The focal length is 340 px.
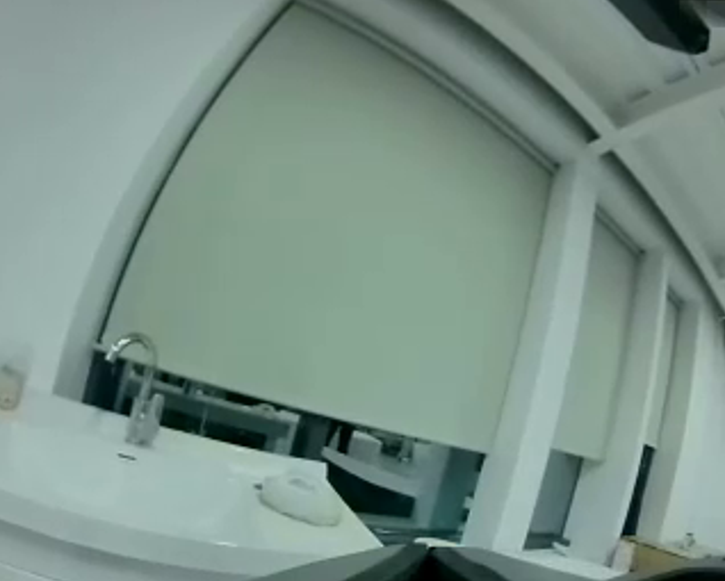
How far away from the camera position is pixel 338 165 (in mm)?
1336

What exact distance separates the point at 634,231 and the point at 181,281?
2549 millimetres

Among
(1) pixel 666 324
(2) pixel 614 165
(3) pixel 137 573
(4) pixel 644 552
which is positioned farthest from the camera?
(1) pixel 666 324

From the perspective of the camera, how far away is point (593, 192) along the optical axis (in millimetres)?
1701

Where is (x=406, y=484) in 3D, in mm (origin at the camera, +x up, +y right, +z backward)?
(-1145, 242, -1815)

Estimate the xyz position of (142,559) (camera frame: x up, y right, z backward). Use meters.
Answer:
(-0.346, -0.327, -0.354)

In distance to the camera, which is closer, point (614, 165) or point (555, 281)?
point (555, 281)

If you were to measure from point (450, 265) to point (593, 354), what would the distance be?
1.122 m

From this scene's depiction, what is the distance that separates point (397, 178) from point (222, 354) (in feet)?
3.065

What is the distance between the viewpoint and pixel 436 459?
5.456 feet

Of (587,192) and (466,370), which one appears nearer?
(466,370)

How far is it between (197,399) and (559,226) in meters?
1.977

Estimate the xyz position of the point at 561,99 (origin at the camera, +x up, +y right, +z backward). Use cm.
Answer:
(110.5, 102.3, -166.0)

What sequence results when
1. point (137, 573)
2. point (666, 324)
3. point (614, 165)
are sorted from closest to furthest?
point (137, 573) < point (614, 165) < point (666, 324)

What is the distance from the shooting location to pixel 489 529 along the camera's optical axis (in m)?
1.157

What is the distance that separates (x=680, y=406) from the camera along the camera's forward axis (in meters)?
1.927

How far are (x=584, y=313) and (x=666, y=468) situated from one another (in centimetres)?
160.1

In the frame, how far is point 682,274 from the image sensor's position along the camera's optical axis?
2001 mm

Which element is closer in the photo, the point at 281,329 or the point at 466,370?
the point at 281,329

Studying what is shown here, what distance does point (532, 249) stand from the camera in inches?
64.49

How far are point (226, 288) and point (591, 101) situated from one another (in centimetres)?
186.1

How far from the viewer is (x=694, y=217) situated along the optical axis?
1.854 metres

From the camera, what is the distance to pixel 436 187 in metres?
1.478
